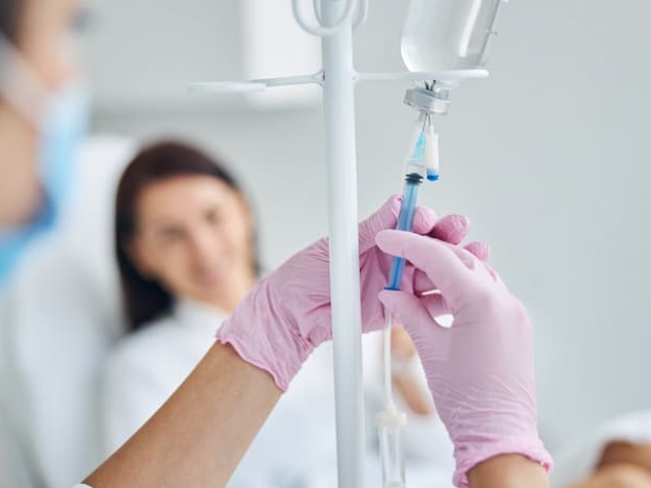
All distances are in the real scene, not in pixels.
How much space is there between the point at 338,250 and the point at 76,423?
44.2 inches

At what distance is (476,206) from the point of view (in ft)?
5.36

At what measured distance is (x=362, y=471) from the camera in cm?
82

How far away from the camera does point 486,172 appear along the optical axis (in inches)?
63.1

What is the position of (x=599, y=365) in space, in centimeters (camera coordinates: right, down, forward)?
(65, 29, 184)

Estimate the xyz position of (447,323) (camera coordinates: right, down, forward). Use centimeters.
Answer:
(21, 14, 135)

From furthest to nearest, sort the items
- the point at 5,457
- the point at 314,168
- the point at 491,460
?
the point at 314,168 > the point at 5,457 > the point at 491,460

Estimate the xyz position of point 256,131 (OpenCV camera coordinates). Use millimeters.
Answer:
(-203, -334, 2292)

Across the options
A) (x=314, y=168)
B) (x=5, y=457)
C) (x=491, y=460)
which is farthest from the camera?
(x=314, y=168)

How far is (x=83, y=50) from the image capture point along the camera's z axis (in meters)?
1.87

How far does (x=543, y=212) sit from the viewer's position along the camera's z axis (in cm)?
172

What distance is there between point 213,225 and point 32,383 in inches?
20.7

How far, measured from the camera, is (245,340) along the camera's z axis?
882mm

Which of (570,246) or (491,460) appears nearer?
(491,460)

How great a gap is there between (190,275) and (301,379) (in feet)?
1.14

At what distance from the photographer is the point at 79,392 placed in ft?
5.64

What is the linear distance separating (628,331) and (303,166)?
0.99 m

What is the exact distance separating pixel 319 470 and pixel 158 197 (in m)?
0.71

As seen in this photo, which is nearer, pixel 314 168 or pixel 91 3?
pixel 91 3

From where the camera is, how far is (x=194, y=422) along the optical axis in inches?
33.9

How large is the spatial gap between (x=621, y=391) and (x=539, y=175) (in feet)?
1.86

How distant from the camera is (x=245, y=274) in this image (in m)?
1.91

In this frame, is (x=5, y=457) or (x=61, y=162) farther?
(x=5, y=457)
